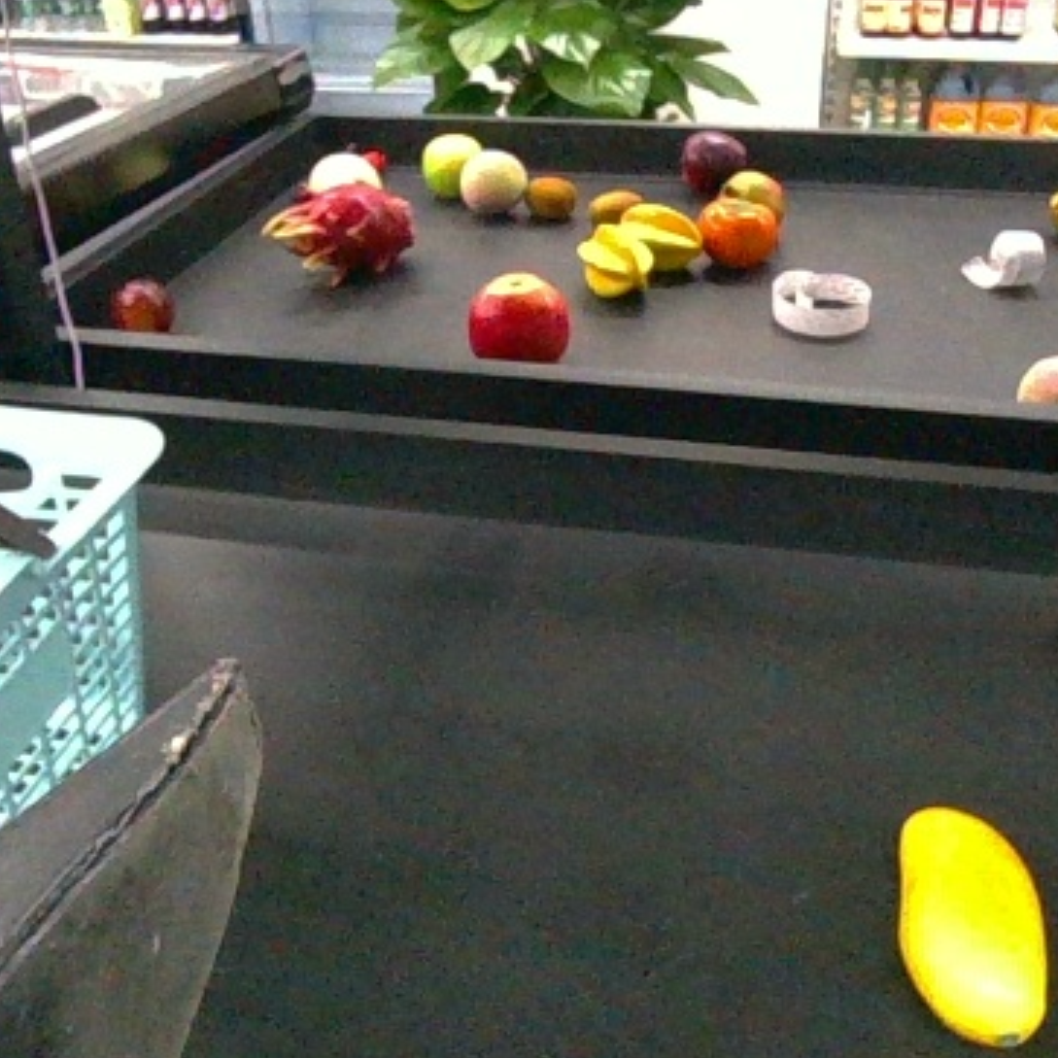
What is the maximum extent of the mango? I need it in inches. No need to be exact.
I'd put the mango at 4 in.
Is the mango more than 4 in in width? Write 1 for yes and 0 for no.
0
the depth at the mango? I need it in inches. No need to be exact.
20 in from the camera.
